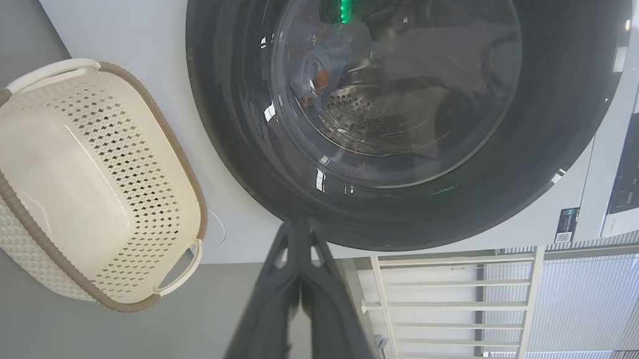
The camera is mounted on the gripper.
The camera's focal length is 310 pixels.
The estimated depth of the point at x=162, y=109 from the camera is 42.8 centimeters.
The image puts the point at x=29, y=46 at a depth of 37.1 centimeters.
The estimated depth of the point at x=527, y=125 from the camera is 34.1 centimeters.
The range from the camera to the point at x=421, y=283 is 160.0 centimeters.
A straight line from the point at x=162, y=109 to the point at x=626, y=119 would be 59.0 centimeters long.
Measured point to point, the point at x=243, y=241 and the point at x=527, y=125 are 46.4 centimeters apart.
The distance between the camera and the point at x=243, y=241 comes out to 55.2 centimeters.
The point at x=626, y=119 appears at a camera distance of 34.0 centimeters.
